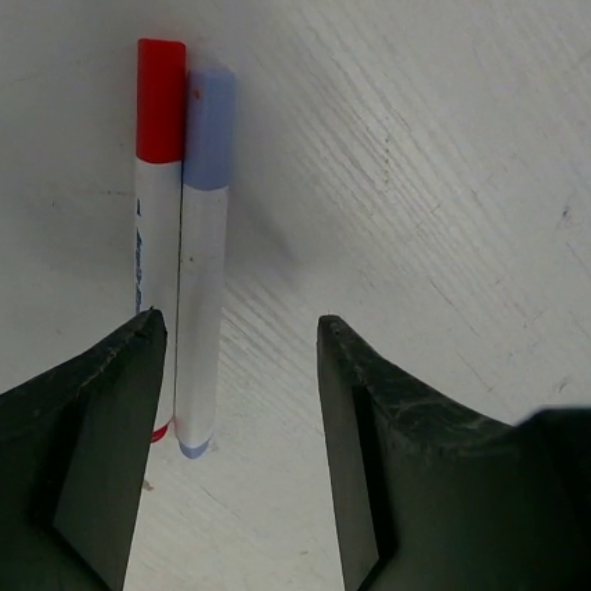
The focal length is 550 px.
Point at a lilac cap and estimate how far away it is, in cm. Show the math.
Location: (211, 86)
Edges: (205, 190), (213, 70)
Size in pixels = √((213 - 205)² + (190 - 70)²) = 120 px
Physical size ≈ 3.2 cm
Depth = focal length × physical size / size in pixels = 550 × 3.2 / 120 = 14.7 cm
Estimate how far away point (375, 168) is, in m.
0.158
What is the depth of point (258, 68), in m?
0.146
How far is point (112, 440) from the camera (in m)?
0.101
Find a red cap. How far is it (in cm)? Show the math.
Location: (162, 58)
Edges: (160, 162), (162, 41)
Size in pixels = √((162 - 160)² + (162 - 41)²) = 121 px
Physical size ≈ 3.1 cm
Depth = focal length × physical size / size in pixels = 550 × 3.1 / 121 = 14.1 cm
